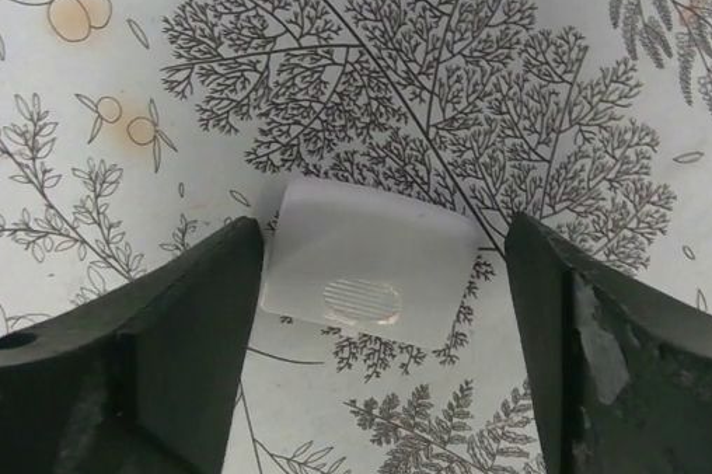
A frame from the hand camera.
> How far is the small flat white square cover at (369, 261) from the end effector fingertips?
0.3 inches
